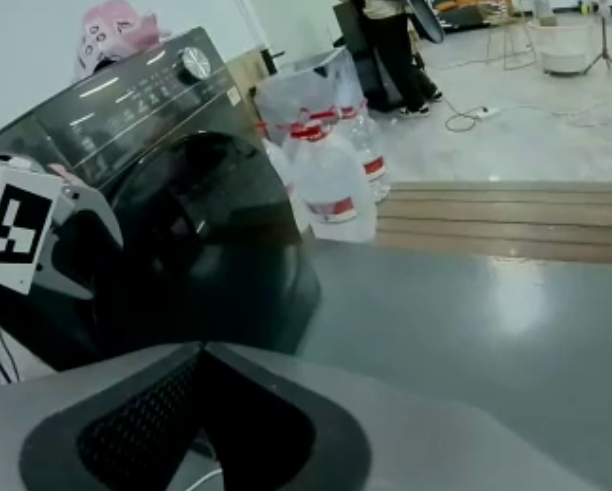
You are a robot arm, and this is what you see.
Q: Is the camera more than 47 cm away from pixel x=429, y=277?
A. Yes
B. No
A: A. Yes
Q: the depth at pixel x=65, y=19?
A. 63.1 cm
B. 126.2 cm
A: A. 63.1 cm
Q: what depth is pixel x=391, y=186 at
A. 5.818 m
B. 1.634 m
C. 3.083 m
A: B. 1.634 m
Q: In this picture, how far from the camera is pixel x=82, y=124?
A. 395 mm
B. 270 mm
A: B. 270 mm
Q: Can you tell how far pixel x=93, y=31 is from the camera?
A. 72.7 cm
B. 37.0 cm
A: B. 37.0 cm
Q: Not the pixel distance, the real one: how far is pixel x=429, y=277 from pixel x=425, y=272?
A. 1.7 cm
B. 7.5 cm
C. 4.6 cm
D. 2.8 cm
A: D. 2.8 cm
